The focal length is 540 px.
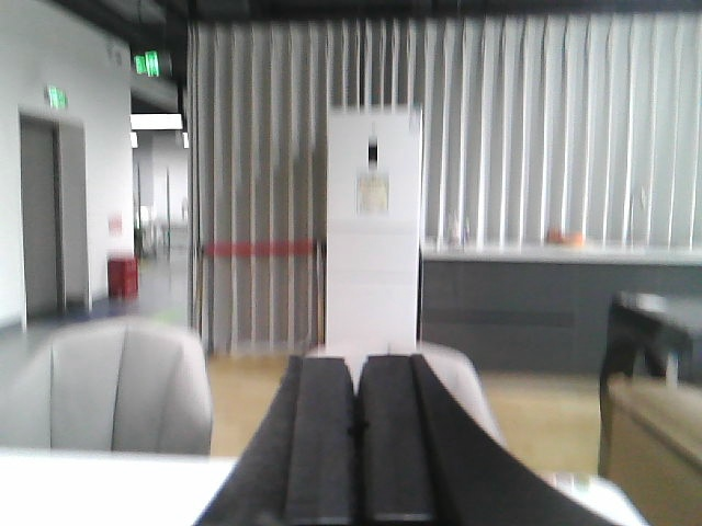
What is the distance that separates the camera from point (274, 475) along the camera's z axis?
76 millimetres

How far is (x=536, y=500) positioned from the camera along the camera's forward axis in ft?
0.228

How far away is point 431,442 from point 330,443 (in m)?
0.016

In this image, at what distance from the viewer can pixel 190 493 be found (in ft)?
2.820

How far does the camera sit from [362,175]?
3221 millimetres

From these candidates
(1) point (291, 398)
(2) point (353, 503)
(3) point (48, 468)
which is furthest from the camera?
(3) point (48, 468)

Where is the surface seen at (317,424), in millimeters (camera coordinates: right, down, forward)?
(-5, 29, 89)

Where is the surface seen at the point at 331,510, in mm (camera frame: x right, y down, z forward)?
(-2, 34, 71)

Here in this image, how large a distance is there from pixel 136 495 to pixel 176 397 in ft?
1.120

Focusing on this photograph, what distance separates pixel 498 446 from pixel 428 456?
0.011 m

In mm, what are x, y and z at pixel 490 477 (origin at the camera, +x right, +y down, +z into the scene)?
(19, 31, 74)

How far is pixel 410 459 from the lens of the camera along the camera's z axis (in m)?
0.083

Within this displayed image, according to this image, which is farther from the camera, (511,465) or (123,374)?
(123,374)

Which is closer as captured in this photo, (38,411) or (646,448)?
(38,411)

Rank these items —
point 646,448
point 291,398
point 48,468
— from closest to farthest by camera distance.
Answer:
point 291,398, point 48,468, point 646,448

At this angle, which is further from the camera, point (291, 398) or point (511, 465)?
point (291, 398)

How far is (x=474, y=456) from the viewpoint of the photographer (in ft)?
0.258

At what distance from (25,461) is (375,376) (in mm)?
1078

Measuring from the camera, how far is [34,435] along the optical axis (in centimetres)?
117.1

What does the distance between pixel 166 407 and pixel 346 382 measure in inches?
47.35

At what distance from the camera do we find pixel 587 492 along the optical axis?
0.868 metres

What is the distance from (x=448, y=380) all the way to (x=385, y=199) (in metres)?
2.224

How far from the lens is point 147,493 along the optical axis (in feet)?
2.815
